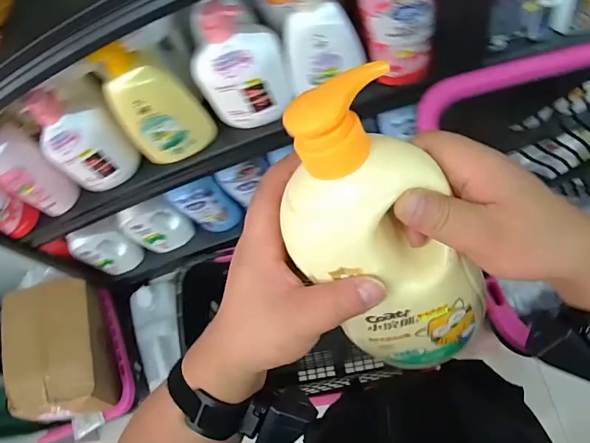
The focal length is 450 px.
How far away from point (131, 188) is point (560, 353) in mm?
710

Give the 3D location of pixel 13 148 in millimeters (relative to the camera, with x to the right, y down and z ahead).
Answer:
(-441, -102, 590)

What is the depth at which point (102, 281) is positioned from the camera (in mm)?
1043

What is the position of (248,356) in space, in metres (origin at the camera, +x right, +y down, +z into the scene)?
(-0.032, 0.085, 0.279)

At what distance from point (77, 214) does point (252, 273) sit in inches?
25.27

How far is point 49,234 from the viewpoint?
0.79 m

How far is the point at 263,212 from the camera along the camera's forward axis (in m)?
0.27

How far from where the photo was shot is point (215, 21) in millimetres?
499

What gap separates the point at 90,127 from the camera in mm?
599

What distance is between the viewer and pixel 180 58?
25.83 inches

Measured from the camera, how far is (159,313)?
105.4cm

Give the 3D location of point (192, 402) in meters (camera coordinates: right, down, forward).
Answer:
(-0.077, 0.125, 0.296)

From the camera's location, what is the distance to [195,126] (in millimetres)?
668

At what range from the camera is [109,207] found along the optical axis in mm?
792
